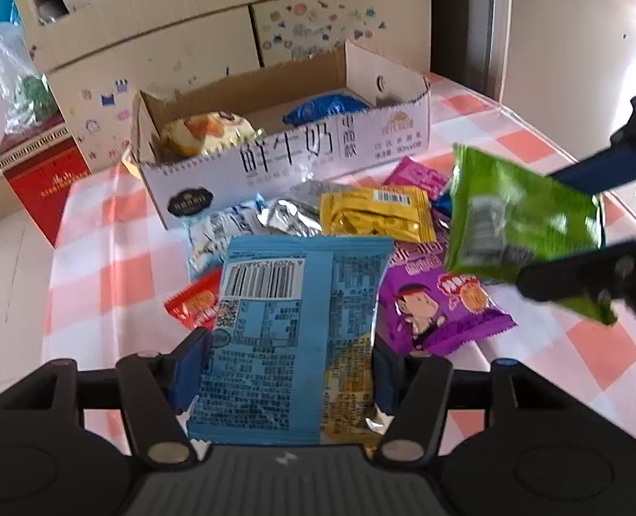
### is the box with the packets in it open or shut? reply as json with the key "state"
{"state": "open"}

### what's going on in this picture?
colourful snack-like packets are piled on a checked tablecloth in front of a box holding a couple more, with black gripper parts in the foreground and another gripper at the right holding a green packet.

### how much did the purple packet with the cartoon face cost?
can't tell from the photo

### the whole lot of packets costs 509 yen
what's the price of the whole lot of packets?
509 yen

### In this picture, how far from the camera is the surface at (516,376)?
The photo places the surface at (516,376) at a depth of 8.7 centimetres.

### Which is closer to where the photo was taken from, the checked counter at (493,119) or the green packet at (522,218)?
In this photo, of the checked counter at (493,119) and the green packet at (522,218), the one closer to the camera is the green packet.

